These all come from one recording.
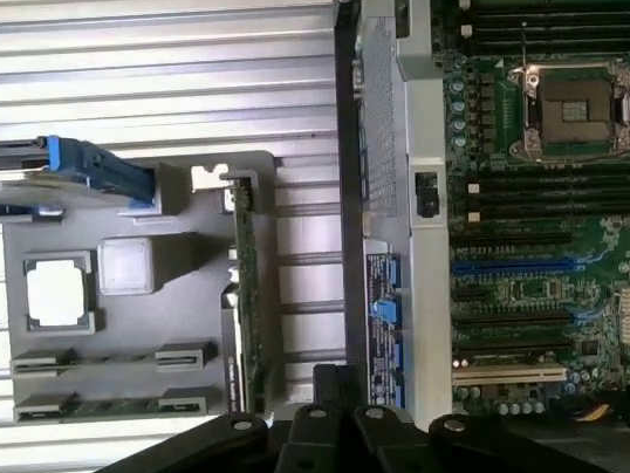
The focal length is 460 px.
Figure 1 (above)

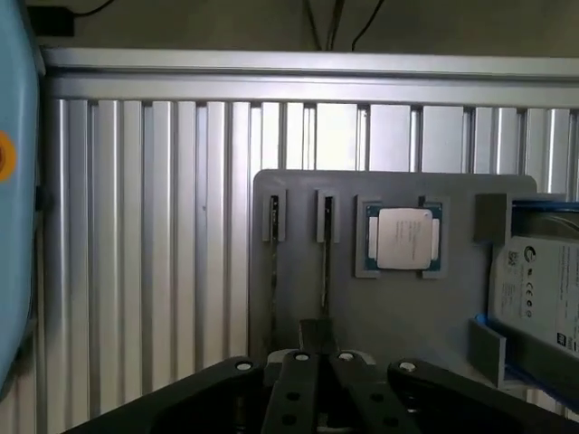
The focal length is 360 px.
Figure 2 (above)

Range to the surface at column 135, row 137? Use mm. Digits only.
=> 265
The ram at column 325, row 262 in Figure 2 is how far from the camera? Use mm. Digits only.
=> 254
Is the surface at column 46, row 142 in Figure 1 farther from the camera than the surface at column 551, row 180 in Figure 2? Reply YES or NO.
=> NO
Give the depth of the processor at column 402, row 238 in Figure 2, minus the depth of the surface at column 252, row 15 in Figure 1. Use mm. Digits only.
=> -125
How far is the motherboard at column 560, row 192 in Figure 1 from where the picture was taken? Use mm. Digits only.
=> 355
